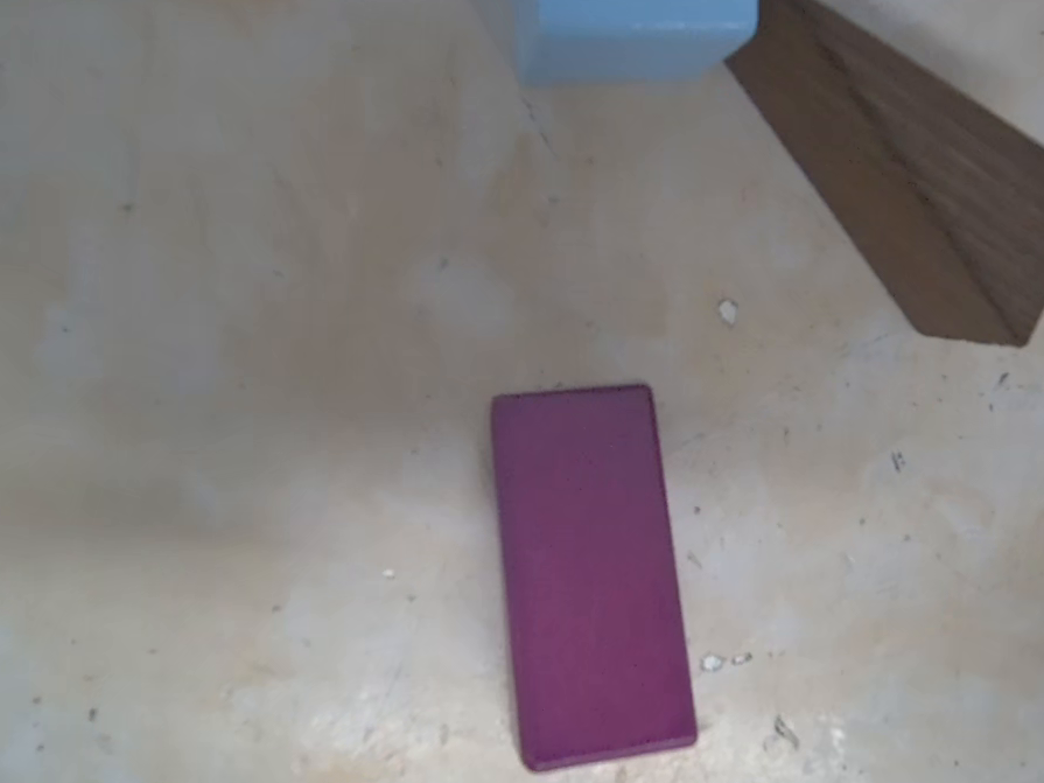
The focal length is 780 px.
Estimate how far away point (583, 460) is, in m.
0.136
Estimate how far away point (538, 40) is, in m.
0.106
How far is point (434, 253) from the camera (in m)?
0.130
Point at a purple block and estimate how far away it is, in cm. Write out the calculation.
Location: (590, 574)
Opposite edges: (504, 586), (675, 566)
Size in the image = sqrt((675 - 504)**2 + (586 - 566)**2) = 172 px
Actual size ~ 3.0 cm
Distance = focal length * actual size / size in the image = 780 * 3.0 / 172 = 13.6 cm
